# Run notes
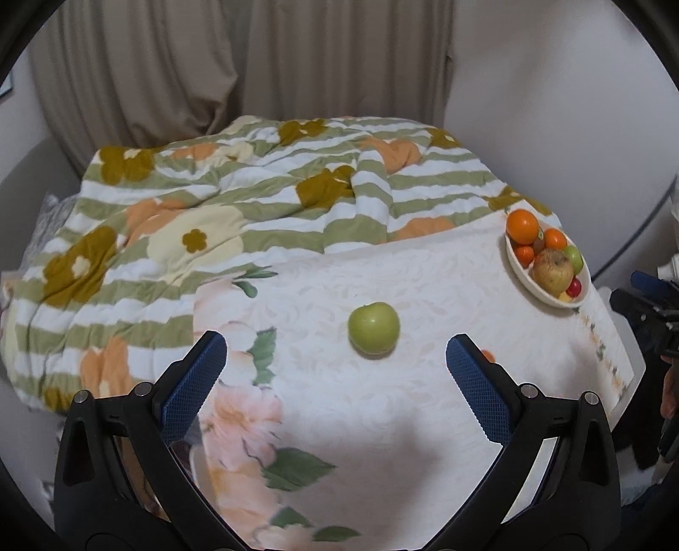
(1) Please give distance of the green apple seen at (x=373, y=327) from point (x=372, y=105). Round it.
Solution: Roughly 139cm.
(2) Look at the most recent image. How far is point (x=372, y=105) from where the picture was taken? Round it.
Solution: Roughly 127cm.
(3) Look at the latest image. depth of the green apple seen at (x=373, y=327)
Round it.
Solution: Roughly 25cm.
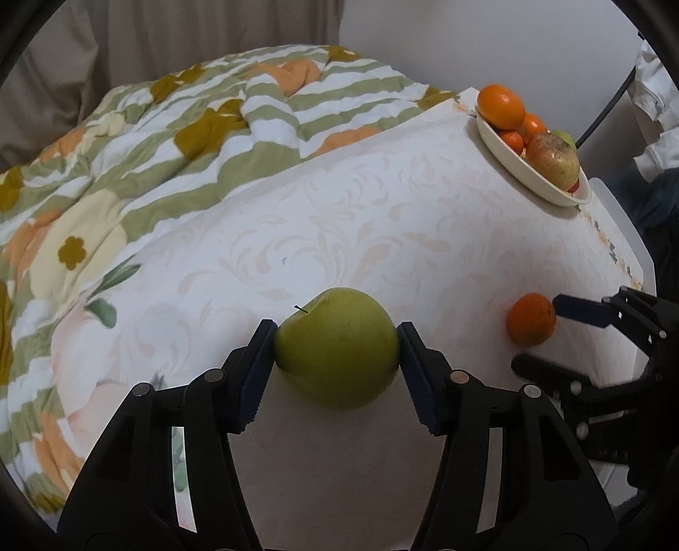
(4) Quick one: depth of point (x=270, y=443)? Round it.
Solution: Roughly 11cm.
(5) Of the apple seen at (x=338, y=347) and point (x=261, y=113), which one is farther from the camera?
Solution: Point (x=261, y=113).
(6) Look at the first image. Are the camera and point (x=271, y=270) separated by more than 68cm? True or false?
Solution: False.
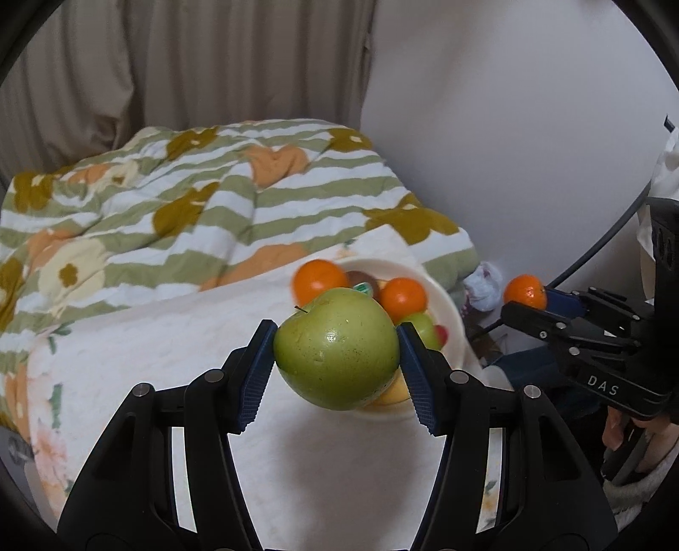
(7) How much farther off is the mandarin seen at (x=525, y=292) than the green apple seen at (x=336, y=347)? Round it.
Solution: Roughly 6cm.
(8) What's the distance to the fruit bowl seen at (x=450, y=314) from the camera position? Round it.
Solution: Roughly 30cm.
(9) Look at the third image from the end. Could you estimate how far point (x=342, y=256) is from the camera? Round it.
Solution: Roughly 37cm.
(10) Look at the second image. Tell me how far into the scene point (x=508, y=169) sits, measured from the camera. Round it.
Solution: Roughly 23cm.
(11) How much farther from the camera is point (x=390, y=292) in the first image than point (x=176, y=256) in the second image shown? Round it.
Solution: 17cm.
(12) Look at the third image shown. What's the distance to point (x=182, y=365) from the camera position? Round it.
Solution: Roughly 24cm.
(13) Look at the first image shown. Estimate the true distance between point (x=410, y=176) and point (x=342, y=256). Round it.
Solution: Roughly 60cm.
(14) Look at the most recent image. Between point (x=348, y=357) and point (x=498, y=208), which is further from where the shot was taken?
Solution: Point (x=498, y=208).
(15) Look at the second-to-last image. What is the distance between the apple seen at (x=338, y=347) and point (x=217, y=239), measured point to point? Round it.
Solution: Roughly 12cm.
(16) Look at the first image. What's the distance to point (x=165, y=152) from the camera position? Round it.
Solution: Roughly 78cm.
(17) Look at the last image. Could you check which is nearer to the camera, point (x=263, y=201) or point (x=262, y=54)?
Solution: Point (x=263, y=201).
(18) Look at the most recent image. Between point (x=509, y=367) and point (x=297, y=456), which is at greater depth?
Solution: Point (x=509, y=367).
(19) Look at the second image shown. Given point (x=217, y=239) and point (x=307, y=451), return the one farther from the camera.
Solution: Point (x=217, y=239).
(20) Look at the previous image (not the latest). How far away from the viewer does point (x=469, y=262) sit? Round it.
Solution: Roughly 17cm.
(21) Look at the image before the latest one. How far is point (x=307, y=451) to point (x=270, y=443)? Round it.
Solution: Roughly 2cm.
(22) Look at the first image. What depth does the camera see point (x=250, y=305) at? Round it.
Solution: Roughly 31cm.
